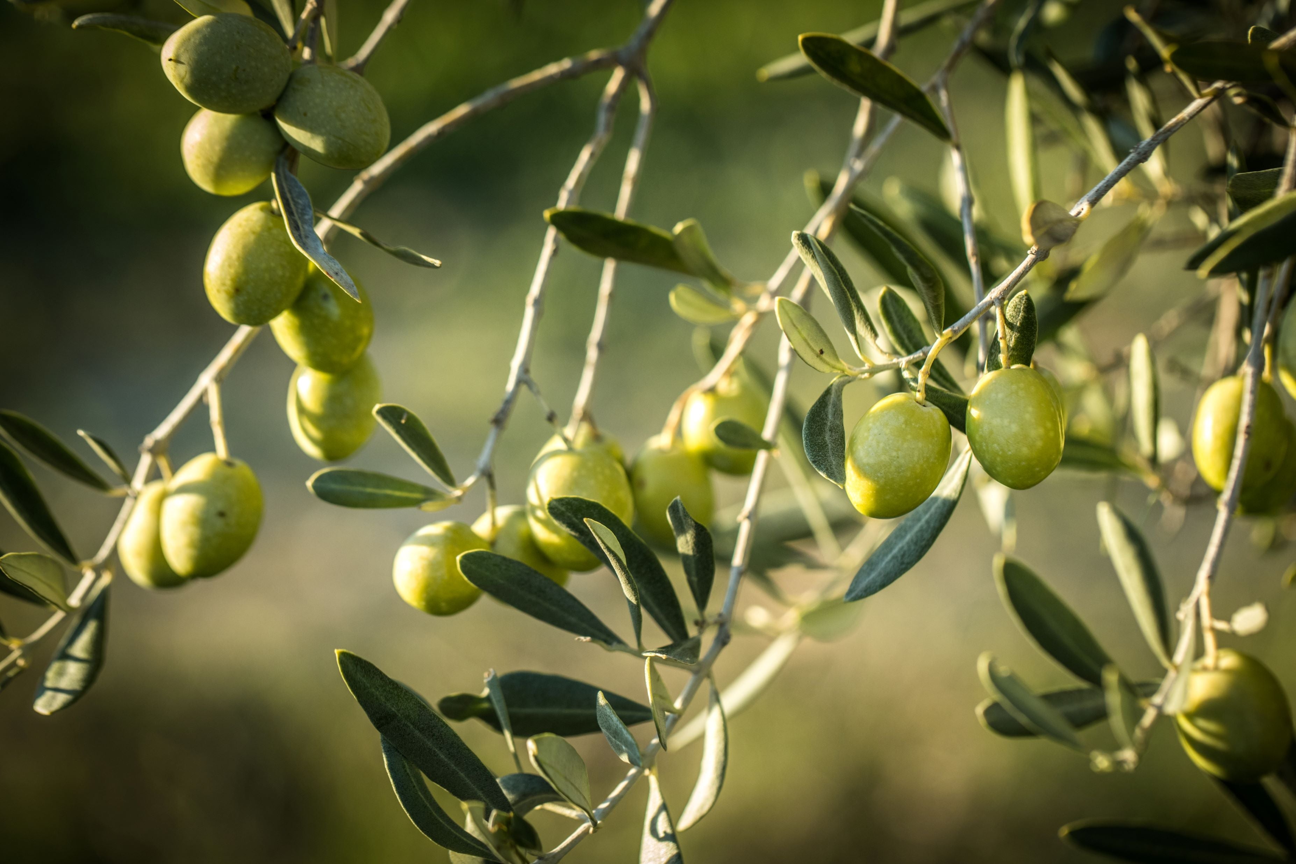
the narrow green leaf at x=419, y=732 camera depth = 182 mm.
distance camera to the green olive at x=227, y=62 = 167 mm.
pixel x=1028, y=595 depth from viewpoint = 231 mm.
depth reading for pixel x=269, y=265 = 184 mm.
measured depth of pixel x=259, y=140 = 183 mm.
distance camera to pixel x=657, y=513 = 232 mm.
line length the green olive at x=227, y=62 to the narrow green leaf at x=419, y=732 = 132 mm.
